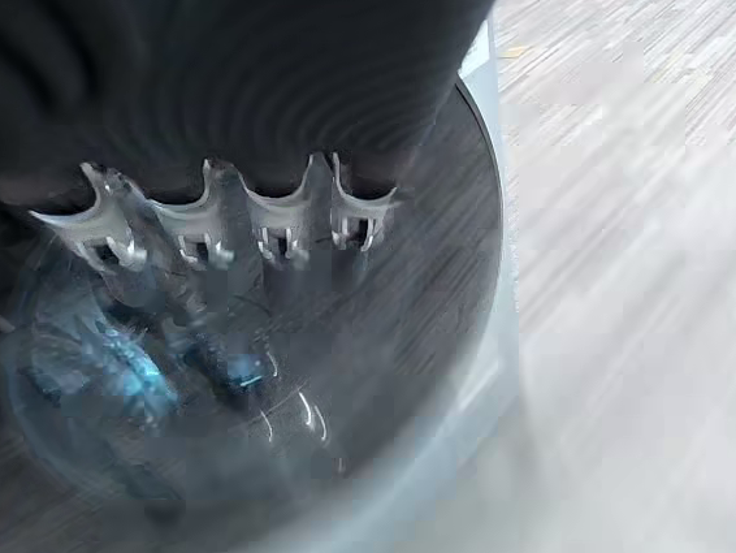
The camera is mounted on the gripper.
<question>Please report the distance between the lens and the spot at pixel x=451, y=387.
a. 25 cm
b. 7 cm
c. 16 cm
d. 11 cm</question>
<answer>c. 16 cm</answer>
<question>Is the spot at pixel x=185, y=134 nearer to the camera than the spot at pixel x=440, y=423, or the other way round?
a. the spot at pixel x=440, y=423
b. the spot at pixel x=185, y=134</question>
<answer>b. the spot at pixel x=185, y=134</answer>
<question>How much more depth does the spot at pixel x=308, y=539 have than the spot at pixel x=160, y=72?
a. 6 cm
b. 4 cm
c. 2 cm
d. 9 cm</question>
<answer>d. 9 cm</answer>
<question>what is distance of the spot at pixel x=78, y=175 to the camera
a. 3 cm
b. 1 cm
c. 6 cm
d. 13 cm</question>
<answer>c. 6 cm</answer>
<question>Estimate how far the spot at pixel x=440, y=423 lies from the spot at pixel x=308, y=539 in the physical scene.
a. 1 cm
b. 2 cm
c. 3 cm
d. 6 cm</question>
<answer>d. 6 cm</answer>
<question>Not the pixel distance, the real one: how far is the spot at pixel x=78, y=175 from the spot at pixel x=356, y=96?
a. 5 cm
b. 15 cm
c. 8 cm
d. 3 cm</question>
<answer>a. 5 cm</answer>
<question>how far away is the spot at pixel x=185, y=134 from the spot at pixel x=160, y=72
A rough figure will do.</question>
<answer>1 cm</answer>
